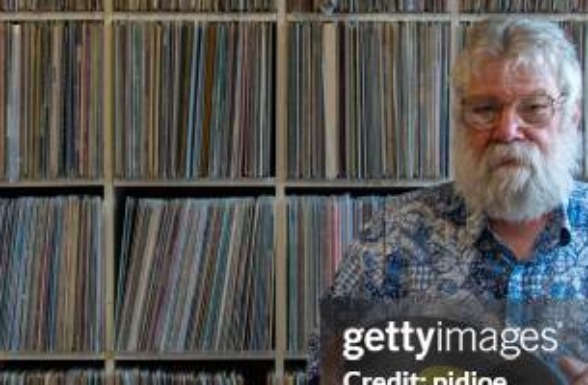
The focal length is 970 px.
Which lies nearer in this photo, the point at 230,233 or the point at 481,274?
the point at 481,274

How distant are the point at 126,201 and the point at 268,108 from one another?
36 cm

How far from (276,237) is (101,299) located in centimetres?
39

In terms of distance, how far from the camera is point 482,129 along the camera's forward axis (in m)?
1.47

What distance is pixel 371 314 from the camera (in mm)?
1142

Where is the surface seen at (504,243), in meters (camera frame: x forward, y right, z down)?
(1.43, 0.30, 0.07)

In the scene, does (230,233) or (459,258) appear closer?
(459,258)

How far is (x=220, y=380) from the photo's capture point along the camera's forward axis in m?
2.04

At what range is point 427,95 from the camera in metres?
2.06

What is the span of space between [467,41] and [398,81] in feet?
1.74

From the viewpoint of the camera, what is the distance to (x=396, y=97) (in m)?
2.06

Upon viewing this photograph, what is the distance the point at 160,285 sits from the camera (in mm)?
2046

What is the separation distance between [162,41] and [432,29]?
1.84 feet

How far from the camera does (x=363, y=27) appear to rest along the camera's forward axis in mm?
2056

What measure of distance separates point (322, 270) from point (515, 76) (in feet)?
2.41

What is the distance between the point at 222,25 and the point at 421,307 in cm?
104

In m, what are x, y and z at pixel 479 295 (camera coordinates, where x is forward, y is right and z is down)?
(1.30, 0.24, 0.14)

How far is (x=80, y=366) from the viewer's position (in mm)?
2093

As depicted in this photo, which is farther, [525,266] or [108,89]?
[108,89]

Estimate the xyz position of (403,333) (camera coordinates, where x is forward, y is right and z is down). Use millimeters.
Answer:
(1094, 122, 158)

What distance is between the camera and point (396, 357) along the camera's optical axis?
108 centimetres
